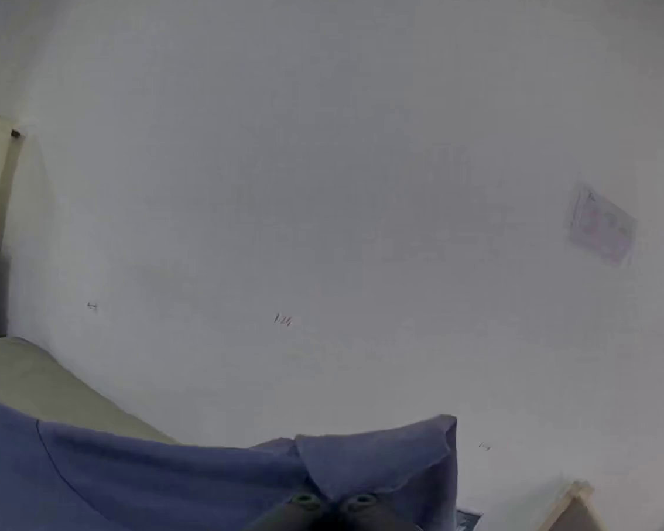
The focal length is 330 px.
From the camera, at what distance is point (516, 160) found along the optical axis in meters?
0.701

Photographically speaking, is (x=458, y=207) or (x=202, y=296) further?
(x=202, y=296)

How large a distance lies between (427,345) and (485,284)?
7.77 inches

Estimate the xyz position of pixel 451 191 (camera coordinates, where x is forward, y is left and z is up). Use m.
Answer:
(0.728, -0.268, 0.176)

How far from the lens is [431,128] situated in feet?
2.397

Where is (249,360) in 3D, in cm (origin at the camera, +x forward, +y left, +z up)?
(80.7, 21.4, -23.7)

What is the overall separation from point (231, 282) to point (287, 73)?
55.6 centimetres

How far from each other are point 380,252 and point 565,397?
0.619 meters

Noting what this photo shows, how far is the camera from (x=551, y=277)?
0.692 m

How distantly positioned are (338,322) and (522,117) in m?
0.684

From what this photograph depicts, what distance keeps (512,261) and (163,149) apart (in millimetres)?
948

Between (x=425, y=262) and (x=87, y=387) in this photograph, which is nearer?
(x=425, y=262)

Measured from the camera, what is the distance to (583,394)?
67.2 cm

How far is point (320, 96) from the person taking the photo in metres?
0.768

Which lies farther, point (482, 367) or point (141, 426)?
point (141, 426)

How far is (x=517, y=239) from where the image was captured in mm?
705

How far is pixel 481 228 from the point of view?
0.719m

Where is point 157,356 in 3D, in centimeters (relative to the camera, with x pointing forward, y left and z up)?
(85.1, 50.9, -24.3)

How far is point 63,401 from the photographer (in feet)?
2.448

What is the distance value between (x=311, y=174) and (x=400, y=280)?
32.3 cm

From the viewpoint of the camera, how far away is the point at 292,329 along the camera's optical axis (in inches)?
31.05
